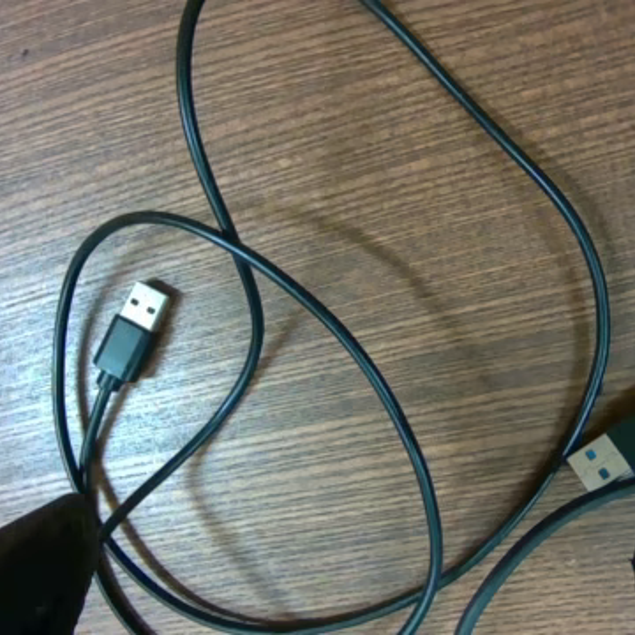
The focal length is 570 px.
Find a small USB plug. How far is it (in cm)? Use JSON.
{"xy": [127, 343], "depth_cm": 17.8}
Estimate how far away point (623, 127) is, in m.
0.16
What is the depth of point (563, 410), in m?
0.16
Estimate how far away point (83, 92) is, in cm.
18.5
